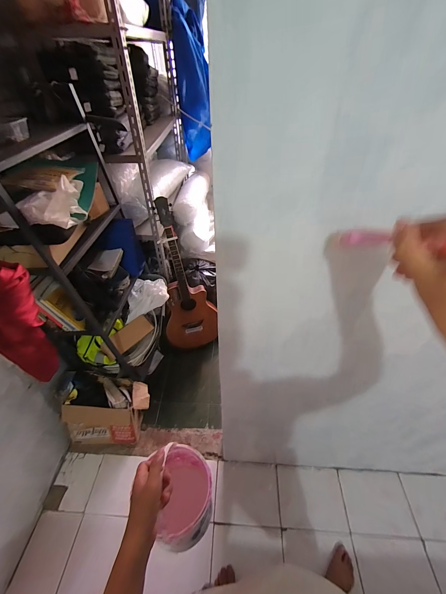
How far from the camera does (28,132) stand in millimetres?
929

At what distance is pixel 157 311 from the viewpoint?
1.480 m

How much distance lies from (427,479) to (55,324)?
193.1cm

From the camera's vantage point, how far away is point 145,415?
5.055ft

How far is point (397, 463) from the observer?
4.166 ft

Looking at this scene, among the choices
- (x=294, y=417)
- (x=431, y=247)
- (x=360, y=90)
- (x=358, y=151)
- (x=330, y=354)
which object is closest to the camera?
(x=431, y=247)

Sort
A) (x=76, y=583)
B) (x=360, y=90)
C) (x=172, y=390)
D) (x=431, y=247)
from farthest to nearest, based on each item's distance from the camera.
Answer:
(x=172, y=390) > (x=76, y=583) > (x=360, y=90) > (x=431, y=247)

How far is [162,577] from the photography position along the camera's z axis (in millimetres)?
1037

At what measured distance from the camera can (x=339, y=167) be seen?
0.340 metres

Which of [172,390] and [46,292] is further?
[172,390]

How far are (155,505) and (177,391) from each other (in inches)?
50.73

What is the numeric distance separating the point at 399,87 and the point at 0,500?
1.728m

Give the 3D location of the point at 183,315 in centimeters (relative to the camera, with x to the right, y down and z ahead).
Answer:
(-26.6, 12.7, 171.5)

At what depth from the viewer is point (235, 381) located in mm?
741

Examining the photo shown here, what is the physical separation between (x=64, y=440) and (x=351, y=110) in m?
1.717

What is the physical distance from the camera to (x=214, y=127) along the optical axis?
30.3cm

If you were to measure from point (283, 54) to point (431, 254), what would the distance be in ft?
0.816

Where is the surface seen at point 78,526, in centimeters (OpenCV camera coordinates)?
(-65.9, 104.6, 116.2)

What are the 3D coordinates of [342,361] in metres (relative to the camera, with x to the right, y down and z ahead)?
(0.294, 0.160, 0.626)

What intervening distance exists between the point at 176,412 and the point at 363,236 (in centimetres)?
157.5

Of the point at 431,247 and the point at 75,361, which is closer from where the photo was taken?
the point at 431,247

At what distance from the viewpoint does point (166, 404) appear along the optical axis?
161.0cm
